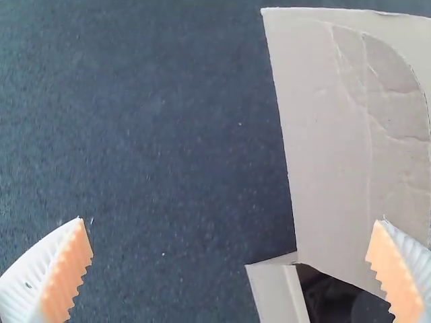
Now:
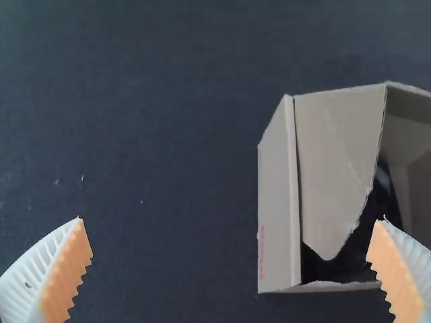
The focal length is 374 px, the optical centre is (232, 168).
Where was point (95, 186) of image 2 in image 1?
[105, 229]
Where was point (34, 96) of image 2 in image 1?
[29, 104]
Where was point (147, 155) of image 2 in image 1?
[170, 194]
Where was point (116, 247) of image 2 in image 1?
[130, 303]
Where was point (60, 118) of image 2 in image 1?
[61, 136]
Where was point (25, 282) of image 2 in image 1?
on the gripper
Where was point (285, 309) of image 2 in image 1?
out of view
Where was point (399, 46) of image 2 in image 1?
out of view
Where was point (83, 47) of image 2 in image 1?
[92, 42]
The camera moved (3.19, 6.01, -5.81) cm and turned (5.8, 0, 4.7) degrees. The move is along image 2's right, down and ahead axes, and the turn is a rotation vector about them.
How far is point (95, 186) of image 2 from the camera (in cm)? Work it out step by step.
Match in image 1: (105, 229)
Lens distortion: too large to triangulate
Depth by eye ≈ 30.1 cm
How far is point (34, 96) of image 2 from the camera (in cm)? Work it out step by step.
Match in image 1: (29, 104)
Lens distortion: too large to triangulate
Depth by eye ≈ 31.9 cm
